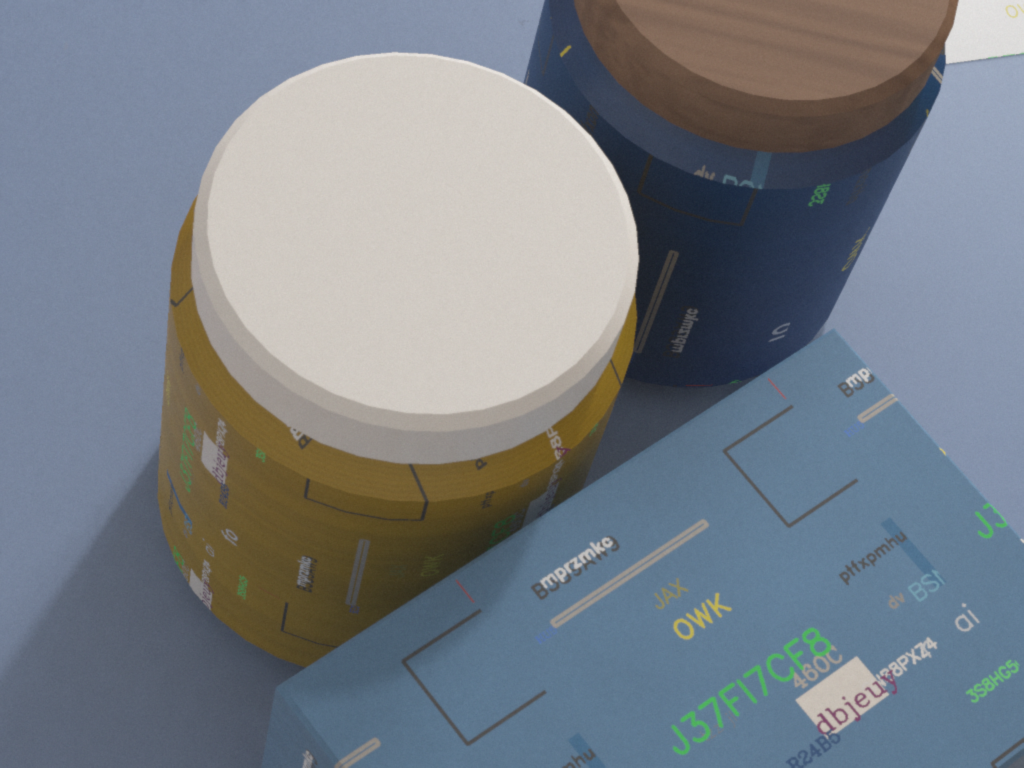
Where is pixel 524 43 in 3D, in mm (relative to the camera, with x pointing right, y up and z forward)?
(3, 74, 565)

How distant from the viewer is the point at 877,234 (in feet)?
1.818

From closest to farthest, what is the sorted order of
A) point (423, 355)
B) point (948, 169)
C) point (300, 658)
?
1. point (423, 355)
2. point (300, 658)
3. point (948, 169)

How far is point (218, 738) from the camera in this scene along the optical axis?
47.8cm

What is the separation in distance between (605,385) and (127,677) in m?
0.113

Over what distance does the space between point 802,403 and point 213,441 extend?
0.325 ft

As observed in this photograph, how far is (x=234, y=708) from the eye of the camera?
481 mm

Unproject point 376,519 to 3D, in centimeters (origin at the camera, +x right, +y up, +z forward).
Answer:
(-2.2, -2.2, 42.5)

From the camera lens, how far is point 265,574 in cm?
45.5

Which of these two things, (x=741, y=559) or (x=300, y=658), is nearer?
(x=741, y=559)

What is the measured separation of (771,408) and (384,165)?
7.7cm

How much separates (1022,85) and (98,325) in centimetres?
21.2

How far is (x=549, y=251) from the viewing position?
1.385 feet

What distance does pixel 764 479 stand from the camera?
434mm

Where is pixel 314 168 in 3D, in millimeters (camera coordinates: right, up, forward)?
(-32, 35, 423)

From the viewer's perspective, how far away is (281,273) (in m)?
0.413

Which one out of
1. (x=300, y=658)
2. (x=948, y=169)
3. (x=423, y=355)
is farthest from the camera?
(x=948, y=169)

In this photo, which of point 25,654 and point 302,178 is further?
point 25,654

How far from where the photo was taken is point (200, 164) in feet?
1.764

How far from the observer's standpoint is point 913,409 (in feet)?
1.752

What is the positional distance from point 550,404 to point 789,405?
51 millimetres

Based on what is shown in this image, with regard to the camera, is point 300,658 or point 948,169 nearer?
point 300,658

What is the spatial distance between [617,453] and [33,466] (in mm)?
114
